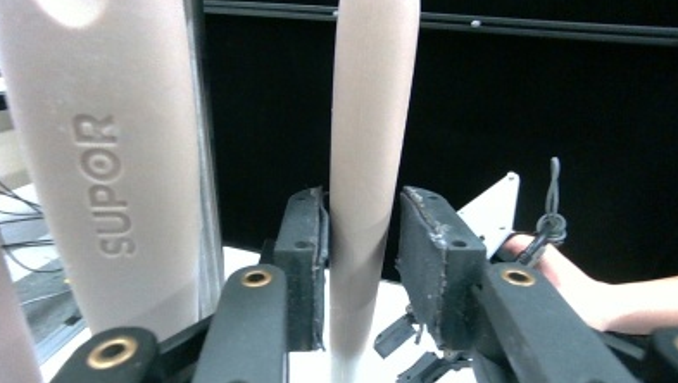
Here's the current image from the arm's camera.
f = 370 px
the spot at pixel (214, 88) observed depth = 1.26 m
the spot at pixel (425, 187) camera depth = 1.22 m
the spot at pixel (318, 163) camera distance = 1.28 m
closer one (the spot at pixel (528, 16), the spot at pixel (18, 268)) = the spot at pixel (528, 16)
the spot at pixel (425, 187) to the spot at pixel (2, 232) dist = 1.90 m
